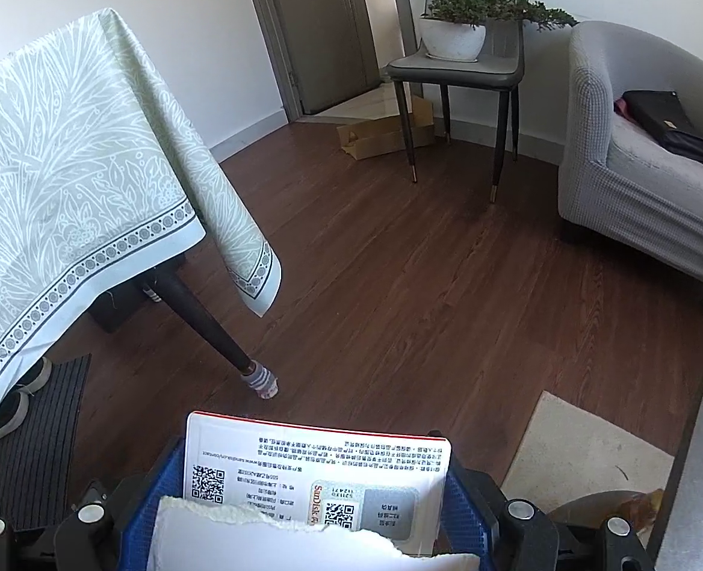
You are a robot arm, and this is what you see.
For this photo, is the spot at pixel (298, 390) or the spot at pixel (507, 201) closer to the camera? Answer: the spot at pixel (298, 390)
How far apart are the spot at pixel (298, 390) and the spot at pixel (469, 89) in real space, point to point? No need to be exact. Answer: 1.36 m
how far is it the spot at pixel (507, 201) to the spot at pixel (478, 450)
No need to be exact. Answer: 0.84 m
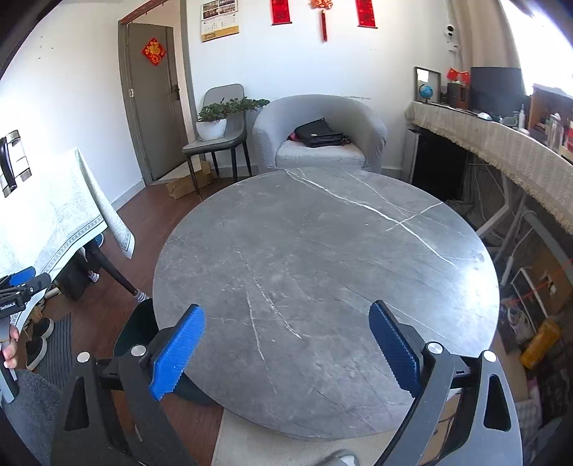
For this photo, is the spot at pixel (292, 295) or the spot at pixel (285, 137) closer to the camera? Answer: the spot at pixel (292, 295)
How far apart are the spot at pixel (292, 295) and the spot at pixel (181, 96) in real space, point to point? No need to be exact. Answer: 3.09 m
how far is it the spot at pixel (397, 141) to the spot at pixel (404, 203)
No need to be exact. Answer: 1.50 m
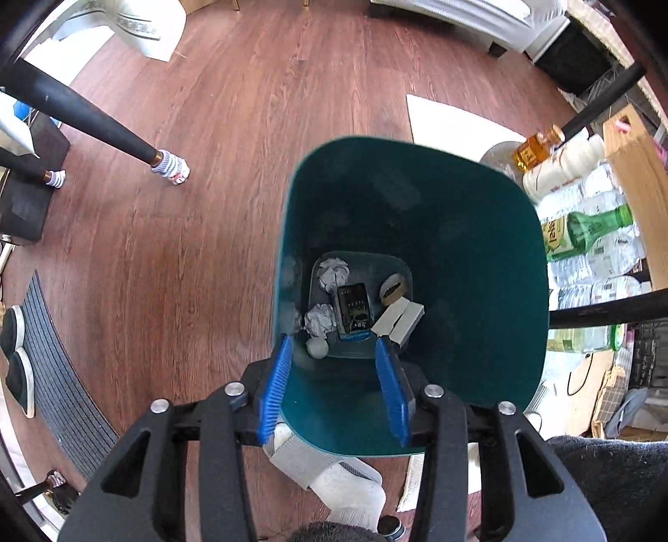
For this photo, is the spot at pixel (287, 345) or the spot at pixel (421, 337) closer to the camera? Answer: the spot at pixel (287, 345)
How far apart are the spot at pixel (421, 153) and the spot at pixel (298, 64) in real space, point to point? No need to be exact. Answer: 0.60 m
how far is it the spot at pixel (524, 397) to the spot at pixel (357, 492)
No need to be exact. Answer: 0.30 m
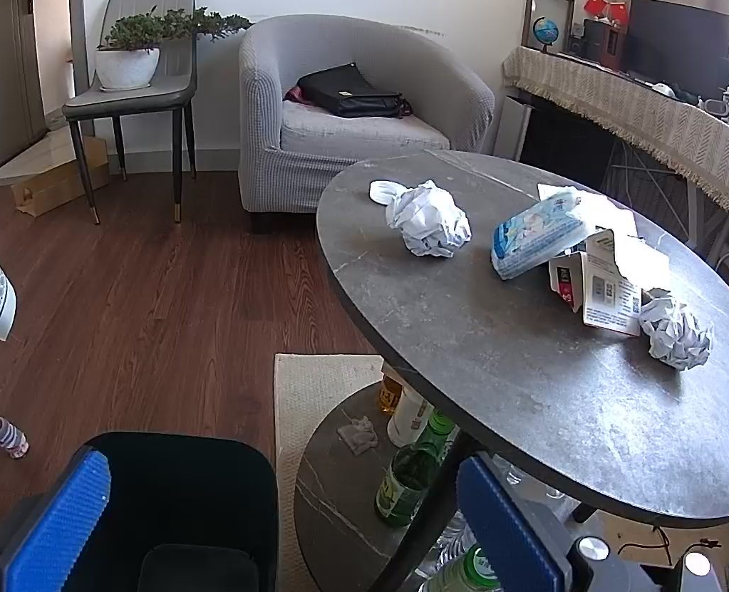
For this photo, is the spot at pixel (564, 349) or the spot at pixel (58, 280) closer to the camera? Answer: the spot at pixel (564, 349)
How far apart are the spot at pixel (564, 349) and the spot at pixel (58, 280) in real space, point to point? No need to be exact. Answer: 1.23 m
how far is it the spot at pixel (479, 288) to the spot at pixel (400, 127)
No need to be exact. Answer: 1.04 m
